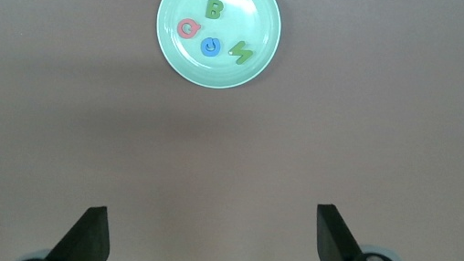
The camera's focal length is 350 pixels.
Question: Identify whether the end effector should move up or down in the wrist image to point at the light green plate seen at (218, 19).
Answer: Up

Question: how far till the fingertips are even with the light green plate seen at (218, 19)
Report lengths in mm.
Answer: 434 millimeters

